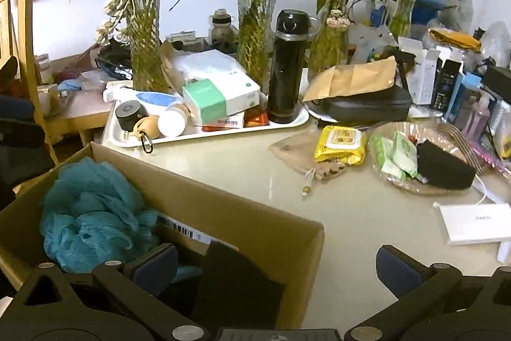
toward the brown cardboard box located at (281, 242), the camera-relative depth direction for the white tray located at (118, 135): closer
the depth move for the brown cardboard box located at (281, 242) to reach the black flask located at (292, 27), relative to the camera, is farther
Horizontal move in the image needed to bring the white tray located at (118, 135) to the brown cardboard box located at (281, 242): right.
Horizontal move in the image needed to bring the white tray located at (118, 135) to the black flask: right.
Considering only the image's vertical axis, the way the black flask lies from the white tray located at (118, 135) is up.
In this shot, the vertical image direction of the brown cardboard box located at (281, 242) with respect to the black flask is down.
